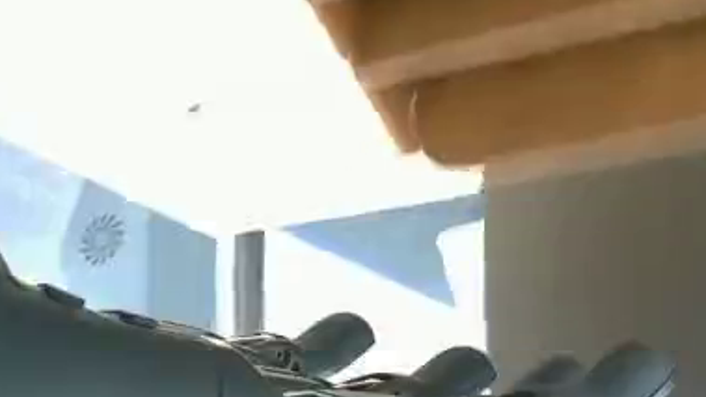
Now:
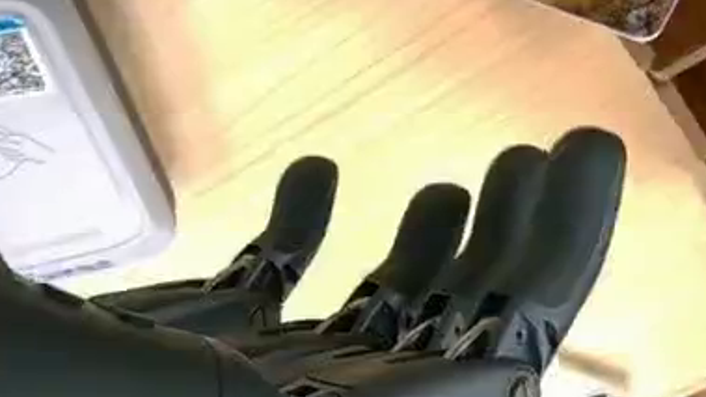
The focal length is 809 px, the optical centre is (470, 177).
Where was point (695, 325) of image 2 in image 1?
hidden
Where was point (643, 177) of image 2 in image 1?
out of view
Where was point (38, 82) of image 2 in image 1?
out of view
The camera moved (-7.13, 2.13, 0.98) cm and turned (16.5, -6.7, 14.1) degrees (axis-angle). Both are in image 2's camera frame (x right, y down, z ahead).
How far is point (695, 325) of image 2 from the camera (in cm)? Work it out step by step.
Match in image 1: hidden, so can't triangulate
Depth by eye ≈ 50.2 cm
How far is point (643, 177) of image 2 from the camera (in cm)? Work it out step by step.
Match in image 1: out of view, so can't triangulate
Depth by eye ≈ 36.7 cm
